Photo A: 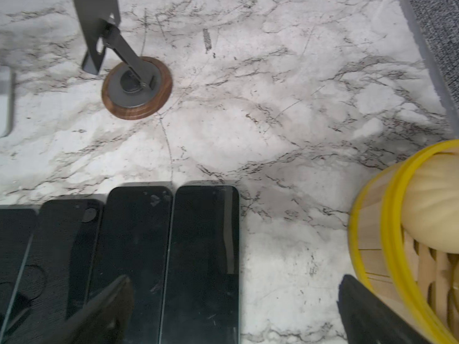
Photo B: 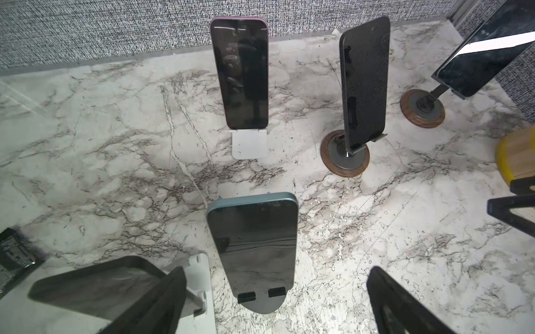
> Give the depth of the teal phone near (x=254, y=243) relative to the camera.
16.6 centimetres
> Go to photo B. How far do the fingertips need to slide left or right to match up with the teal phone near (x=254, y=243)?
1.7 centimetres to the left
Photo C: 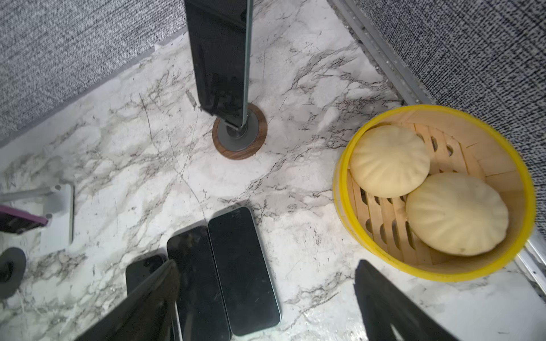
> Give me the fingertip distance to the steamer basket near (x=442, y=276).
17.7 centimetres
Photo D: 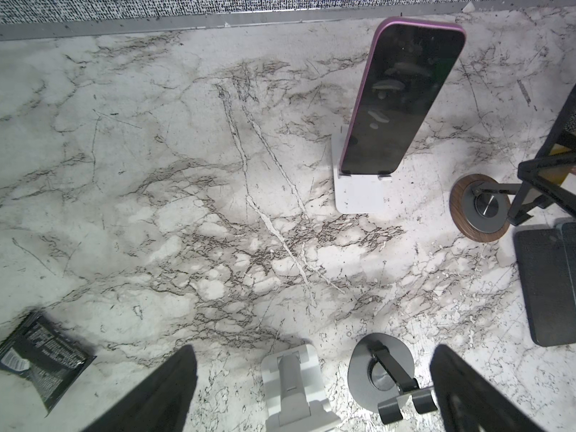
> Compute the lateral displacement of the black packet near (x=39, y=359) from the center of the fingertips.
26.5 centimetres to the left
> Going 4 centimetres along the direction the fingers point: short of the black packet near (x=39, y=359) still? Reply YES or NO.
YES
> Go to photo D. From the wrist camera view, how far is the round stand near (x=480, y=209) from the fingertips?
34.1 centimetres
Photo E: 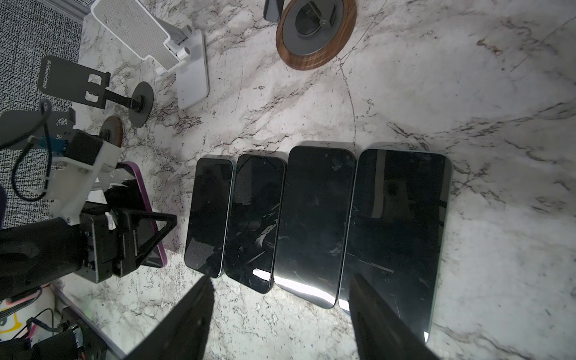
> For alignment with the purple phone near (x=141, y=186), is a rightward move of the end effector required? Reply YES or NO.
NO
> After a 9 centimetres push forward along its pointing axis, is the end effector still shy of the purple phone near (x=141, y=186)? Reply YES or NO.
YES
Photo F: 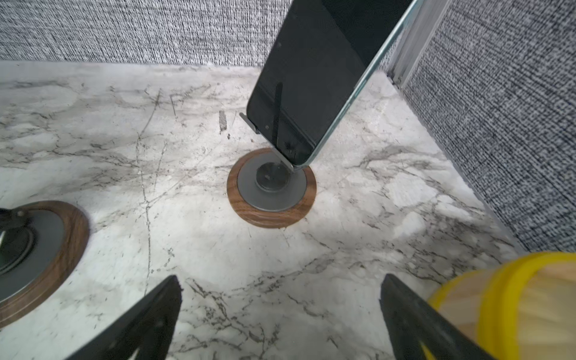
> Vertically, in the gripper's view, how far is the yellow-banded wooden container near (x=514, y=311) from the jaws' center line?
1.6 centimetres down
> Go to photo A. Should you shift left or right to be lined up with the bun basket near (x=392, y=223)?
right
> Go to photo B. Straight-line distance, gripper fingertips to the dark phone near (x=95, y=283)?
13.1 centimetres
